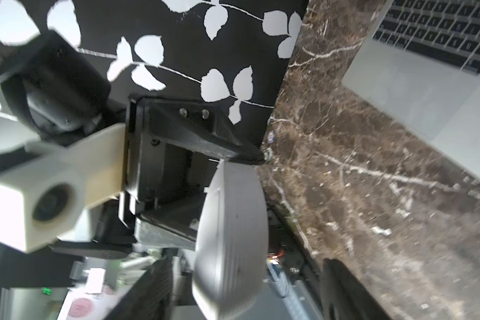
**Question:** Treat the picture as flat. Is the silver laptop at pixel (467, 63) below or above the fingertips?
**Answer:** above

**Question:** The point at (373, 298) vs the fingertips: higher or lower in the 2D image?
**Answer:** lower

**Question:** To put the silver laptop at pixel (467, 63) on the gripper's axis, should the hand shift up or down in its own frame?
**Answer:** up

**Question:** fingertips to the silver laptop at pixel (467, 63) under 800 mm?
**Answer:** yes

